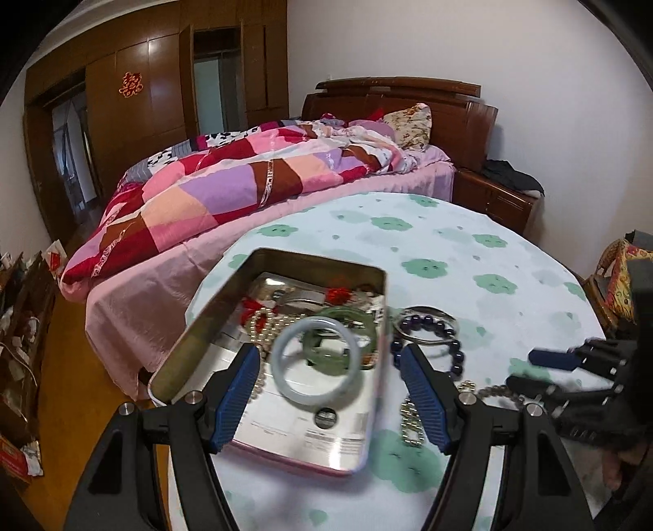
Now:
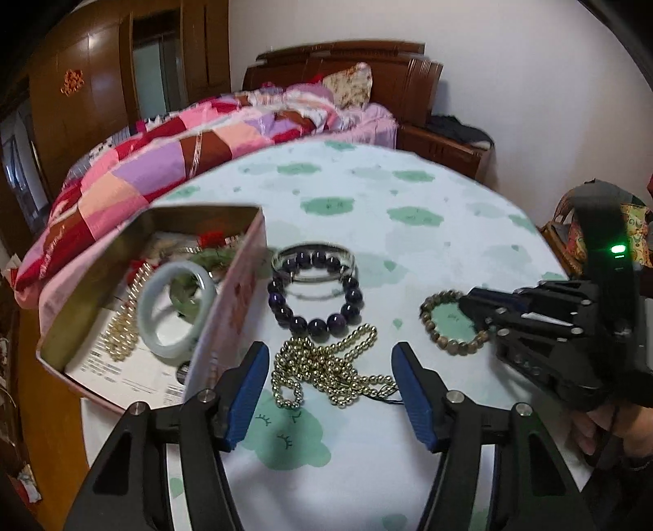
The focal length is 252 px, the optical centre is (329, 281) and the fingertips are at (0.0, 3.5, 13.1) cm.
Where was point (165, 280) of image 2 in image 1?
[300, 331]
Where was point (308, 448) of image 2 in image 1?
[430, 475]
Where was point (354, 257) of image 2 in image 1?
[458, 323]
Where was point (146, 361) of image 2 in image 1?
[278, 405]
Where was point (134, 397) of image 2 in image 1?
[265, 439]
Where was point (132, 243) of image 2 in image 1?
[242, 282]
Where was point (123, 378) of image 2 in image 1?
[251, 420]
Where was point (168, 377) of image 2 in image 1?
[305, 421]
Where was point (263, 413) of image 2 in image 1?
[394, 451]
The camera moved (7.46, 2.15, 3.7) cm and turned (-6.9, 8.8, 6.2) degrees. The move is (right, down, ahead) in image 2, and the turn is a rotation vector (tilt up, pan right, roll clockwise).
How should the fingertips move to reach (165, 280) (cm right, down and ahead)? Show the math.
Match in image 1: (300, 331)
Lens distortion: too large to triangulate
Depth by eye ≈ 16.3 cm
Right of the camera ≈ -12.5 cm
Down from the camera ≈ -0.1 cm
Offset = (right, down, depth) - fingertips = (-12.5, -0.1, 16.3) - (0.0, 3.5, 13.1) = (-12.5, -3.6, 3.2) cm
Between the fingers? no
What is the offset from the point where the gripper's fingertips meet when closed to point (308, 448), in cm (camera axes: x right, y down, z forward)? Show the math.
Match in image 1: (430, 475)
Lens distortion: too large to triangulate
Depth by eye ≈ 11.5 cm
Right of the camera ≈ -1.1 cm
Down from the camera ≈ 9.1 cm
Offset = (right, down, depth) - fingertips = (-1.1, 9.1, 11.5) - (0.0, 3.5, 13.1) = (-1.1, 5.6, -1.6) cm
Between the fingers? no
